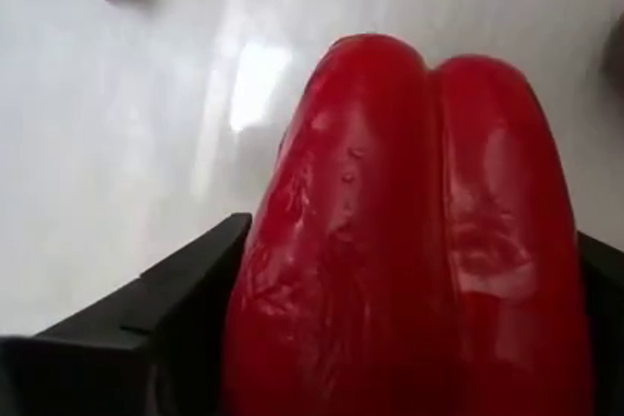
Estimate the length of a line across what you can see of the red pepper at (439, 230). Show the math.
True size: about 4.6 cm
Edges: (253, 230), (574, 230)
Apparent size = 574 - 253 = 321 px
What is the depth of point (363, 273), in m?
0.061
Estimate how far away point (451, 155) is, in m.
0.074
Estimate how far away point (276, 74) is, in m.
0.221
